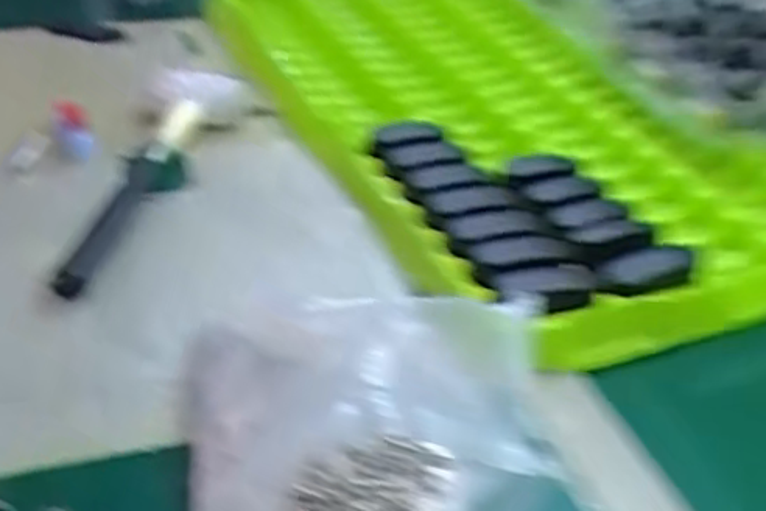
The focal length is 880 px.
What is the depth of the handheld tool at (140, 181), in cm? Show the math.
Opposite edges: (204, 112), (54, 290)
Actual size parallel to the image plane ≈ 15.4 cm
Size in pixels = √((204 − 54)² + (290 − 112)²) = 233 px
Depth = focal length × actual size / size in pixels = 880 × 15.4 / 233 = 58.2 cm
